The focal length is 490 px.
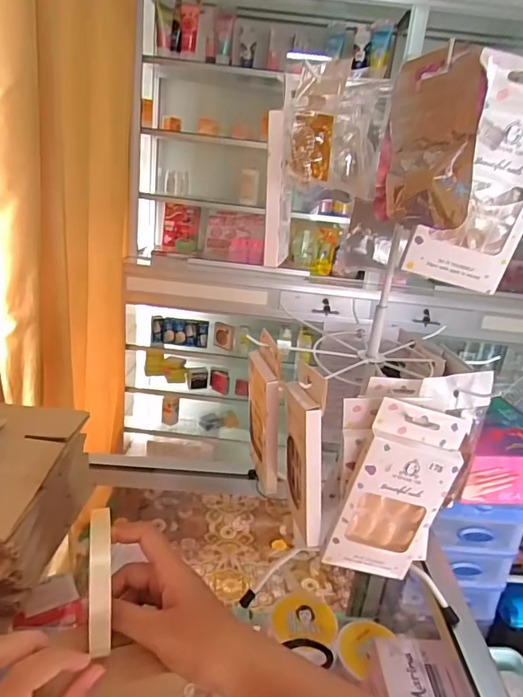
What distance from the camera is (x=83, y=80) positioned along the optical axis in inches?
49.34

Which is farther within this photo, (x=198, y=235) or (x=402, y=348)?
(x=198, y=235)

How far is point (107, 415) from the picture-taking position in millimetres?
1675

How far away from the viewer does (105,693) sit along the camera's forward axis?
33.9 cm

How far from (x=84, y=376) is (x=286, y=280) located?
0.81 m

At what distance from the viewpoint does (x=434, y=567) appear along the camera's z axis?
1.663 feet

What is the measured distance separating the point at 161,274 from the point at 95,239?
486 mm

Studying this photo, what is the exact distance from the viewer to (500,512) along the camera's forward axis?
0.62 meters

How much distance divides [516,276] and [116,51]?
6.066 ft

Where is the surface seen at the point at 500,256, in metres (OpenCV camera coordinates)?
(0.167, -0.064, 0.345)

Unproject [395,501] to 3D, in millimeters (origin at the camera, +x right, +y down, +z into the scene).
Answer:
(101, 116, 375)

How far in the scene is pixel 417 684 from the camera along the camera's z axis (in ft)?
1.48

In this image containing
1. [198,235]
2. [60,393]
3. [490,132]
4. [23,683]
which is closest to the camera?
[23,683]

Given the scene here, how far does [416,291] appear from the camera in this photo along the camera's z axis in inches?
71.92

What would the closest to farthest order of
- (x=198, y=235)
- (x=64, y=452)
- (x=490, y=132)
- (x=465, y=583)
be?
1. (x=490, y=132)
2. (x=64, y=452)
3. (x=465, y=583)
4. (x=198, y=235)

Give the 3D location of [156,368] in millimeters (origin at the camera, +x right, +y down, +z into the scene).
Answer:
(-436, 84, 2047)

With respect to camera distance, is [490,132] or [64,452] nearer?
[490,132]

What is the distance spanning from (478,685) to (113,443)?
1.53 meters

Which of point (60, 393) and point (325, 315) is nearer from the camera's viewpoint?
point (60, 393)

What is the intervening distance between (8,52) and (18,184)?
9.43 inches

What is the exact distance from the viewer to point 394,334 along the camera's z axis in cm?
50.3

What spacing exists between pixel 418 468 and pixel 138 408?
2154mm

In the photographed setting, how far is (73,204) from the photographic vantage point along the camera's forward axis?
1221mm
